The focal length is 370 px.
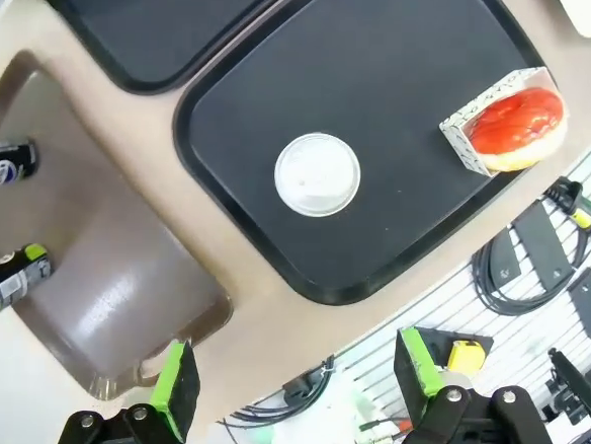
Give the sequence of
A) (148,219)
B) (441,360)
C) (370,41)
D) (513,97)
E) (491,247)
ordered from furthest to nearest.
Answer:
(441,360)
(491,247)
(148,219)
(370,41)
(513,97)

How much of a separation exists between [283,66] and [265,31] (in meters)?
0.037

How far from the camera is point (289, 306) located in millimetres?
377

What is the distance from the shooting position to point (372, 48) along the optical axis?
0.987 feet

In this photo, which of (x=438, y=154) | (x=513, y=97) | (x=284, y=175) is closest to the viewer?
(x=284, y=175)

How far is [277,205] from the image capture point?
0.348 meters

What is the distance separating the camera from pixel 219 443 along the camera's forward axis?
0.637 metres

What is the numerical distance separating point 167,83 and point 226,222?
14.8 centimetres

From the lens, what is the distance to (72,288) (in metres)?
0.393

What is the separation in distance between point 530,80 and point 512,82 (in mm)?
19

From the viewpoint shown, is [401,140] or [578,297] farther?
[578,297]

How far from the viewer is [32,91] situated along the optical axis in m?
0.327

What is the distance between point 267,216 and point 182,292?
0.129 metres

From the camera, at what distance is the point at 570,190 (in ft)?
1.436

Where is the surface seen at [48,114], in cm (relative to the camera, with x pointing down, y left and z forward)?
(-12.3, 27.6, 33.4)

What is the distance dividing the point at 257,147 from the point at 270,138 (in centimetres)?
1.5

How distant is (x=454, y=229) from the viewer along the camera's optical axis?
1.090ft

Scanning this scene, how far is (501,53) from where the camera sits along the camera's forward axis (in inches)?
11.40

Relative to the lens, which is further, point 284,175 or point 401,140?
point 401,140

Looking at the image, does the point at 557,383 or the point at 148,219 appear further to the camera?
the point at 557,383

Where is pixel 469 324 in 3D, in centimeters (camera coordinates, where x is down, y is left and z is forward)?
(16.5, -28.3, 53.5)

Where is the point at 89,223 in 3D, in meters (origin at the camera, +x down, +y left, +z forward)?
(0.001, 0.230, 0.366)

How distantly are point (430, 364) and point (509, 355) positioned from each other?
0.585 m
